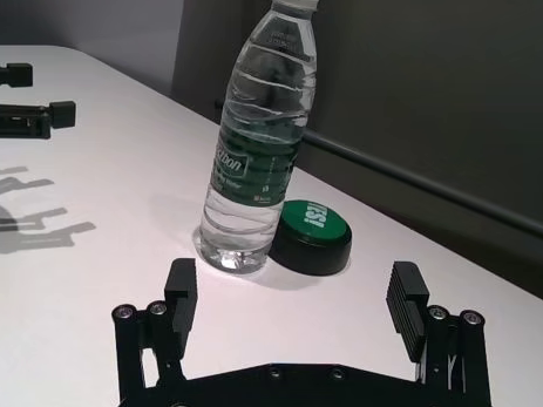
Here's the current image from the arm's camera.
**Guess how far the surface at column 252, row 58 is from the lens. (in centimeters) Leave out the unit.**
31.1

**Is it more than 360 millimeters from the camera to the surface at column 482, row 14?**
yes

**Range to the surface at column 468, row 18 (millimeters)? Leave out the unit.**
849

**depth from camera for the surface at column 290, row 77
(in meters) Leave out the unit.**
0.312

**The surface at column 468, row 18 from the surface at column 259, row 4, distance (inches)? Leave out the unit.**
15.2

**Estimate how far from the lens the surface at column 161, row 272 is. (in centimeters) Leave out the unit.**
36.3

